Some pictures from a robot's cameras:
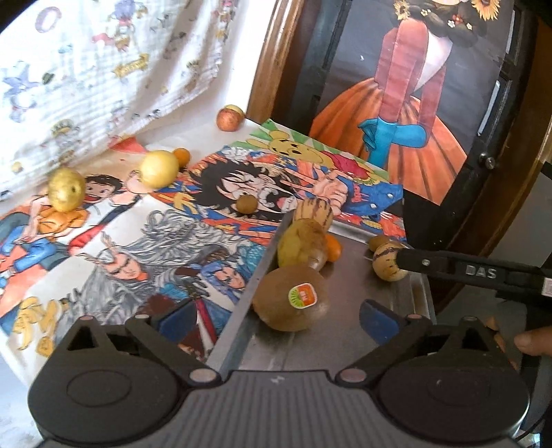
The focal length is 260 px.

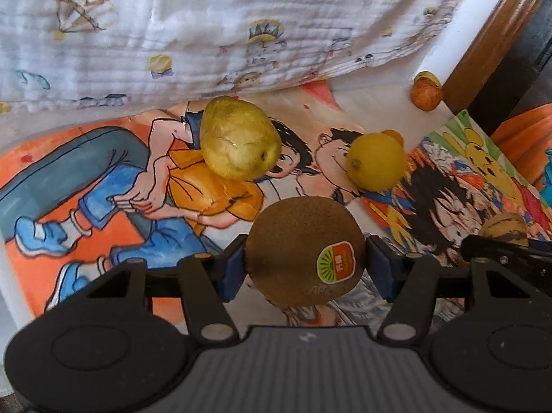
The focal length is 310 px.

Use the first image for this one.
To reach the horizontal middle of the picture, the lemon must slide right.
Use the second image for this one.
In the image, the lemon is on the right.
